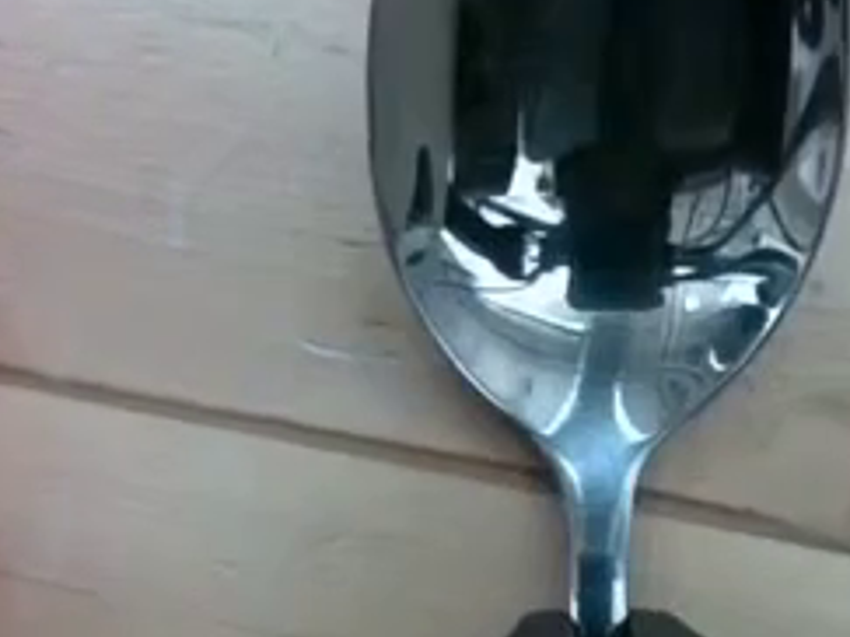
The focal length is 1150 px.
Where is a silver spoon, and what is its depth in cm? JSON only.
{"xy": [613, 12], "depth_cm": 9.7}
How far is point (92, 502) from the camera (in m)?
0.110
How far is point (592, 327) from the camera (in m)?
0.102
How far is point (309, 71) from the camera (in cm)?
11.1
